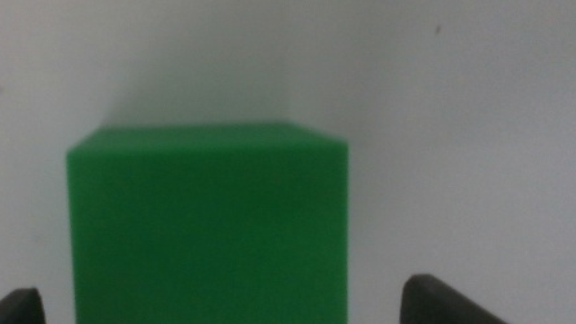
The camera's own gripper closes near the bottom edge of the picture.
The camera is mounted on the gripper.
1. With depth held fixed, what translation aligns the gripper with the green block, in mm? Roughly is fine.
5 millimetres left / 28 millimetres up
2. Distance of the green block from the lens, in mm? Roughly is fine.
105 millimetres
